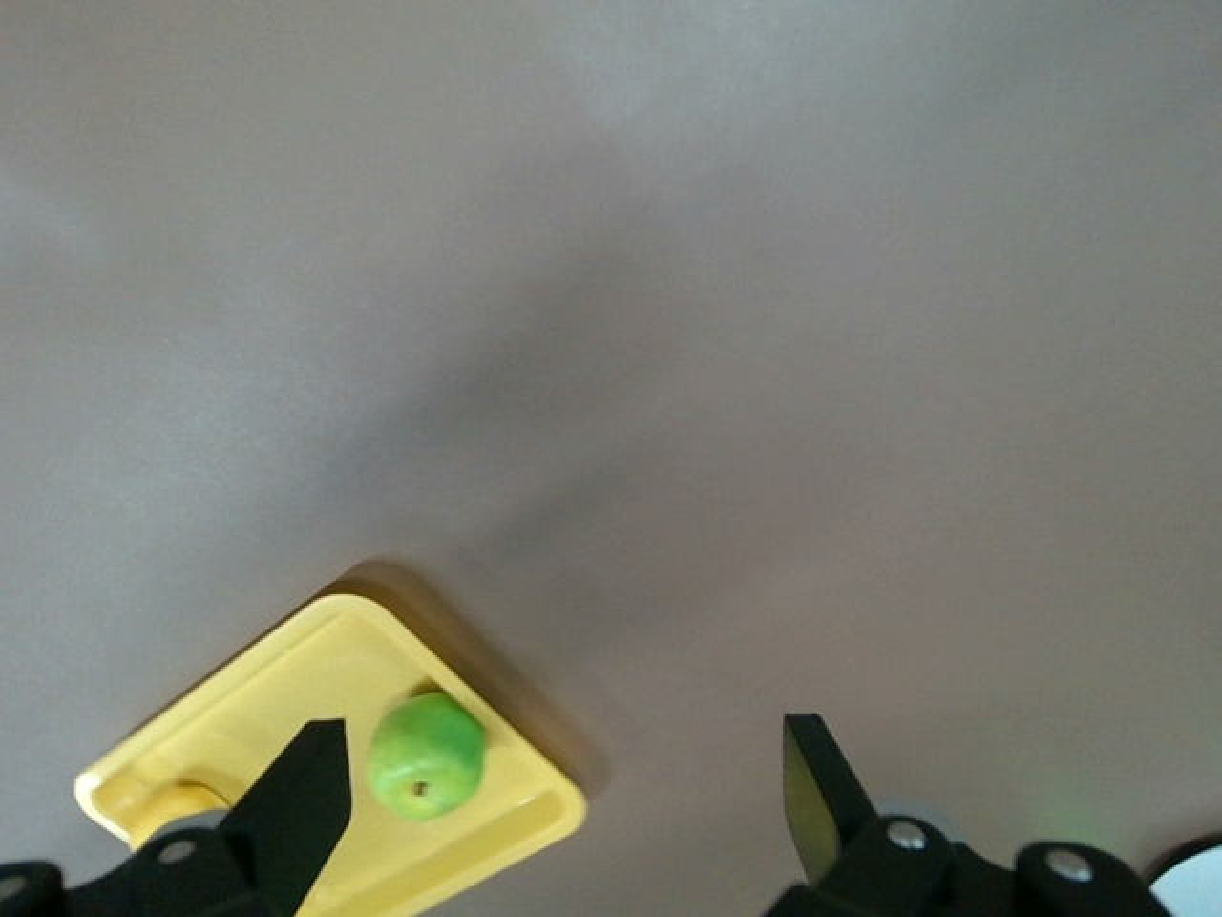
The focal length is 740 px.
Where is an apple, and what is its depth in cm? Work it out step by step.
Location: (428, 757)
Edge pixels: (382, 803), (470, 715)
Apparent span = √((470 - 382)² + (803 - 715)²) = 124 px
Physical span ≈ 8.2 cm
Depth = focal length · physical span / apparent span = 740 · 8.2 / 124 = 48.9 cm
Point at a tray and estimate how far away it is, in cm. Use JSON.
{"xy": [210, 717], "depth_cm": 56.4}
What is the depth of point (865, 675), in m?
0.526
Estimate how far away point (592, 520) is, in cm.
48.3
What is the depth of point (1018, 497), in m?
0.462
